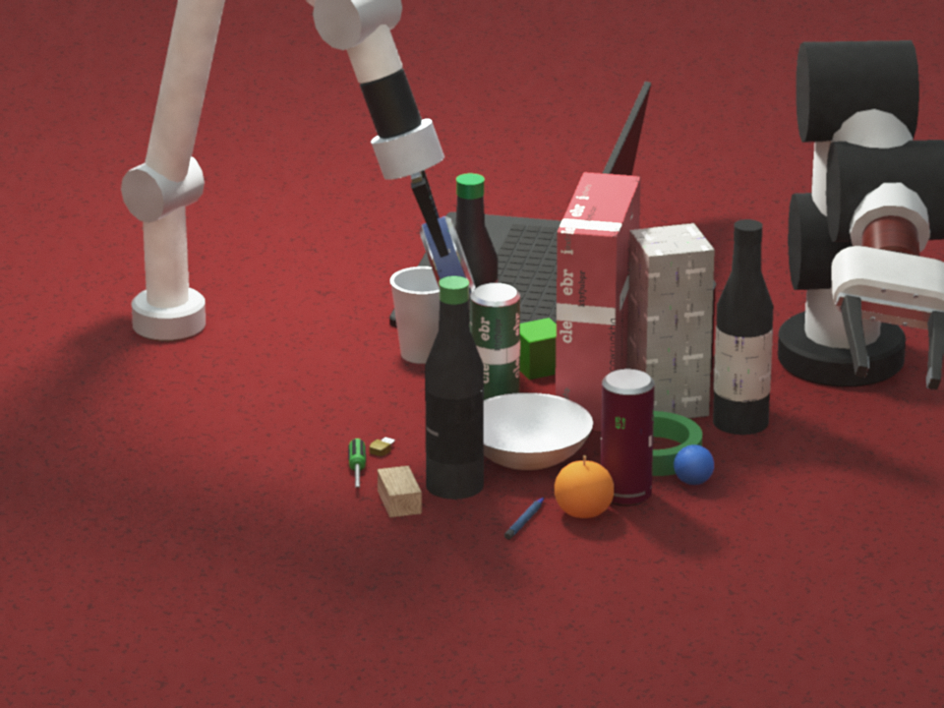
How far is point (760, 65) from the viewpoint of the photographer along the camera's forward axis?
4.47m

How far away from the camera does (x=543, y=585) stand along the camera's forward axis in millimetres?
3195

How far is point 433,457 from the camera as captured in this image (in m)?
3.34

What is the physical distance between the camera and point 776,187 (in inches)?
161.03

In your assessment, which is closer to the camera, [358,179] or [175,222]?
[175,222]

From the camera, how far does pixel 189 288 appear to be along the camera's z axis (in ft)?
12.26

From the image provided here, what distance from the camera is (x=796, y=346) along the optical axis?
11.802 ft

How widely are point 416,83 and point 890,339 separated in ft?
3.37

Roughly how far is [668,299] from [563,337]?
0.12 m

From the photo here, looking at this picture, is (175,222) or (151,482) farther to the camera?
(175,222)

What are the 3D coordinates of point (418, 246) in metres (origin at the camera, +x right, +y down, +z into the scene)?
(-0.064, -0.129, 3.928)

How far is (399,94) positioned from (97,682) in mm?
717

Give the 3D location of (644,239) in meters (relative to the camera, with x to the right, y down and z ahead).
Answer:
(0.183, -0.121, 3.460)

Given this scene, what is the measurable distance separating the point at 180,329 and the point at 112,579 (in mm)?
539

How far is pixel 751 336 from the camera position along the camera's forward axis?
3433 mm

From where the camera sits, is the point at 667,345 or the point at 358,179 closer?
the point at 667,345

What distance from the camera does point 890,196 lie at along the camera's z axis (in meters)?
3.40
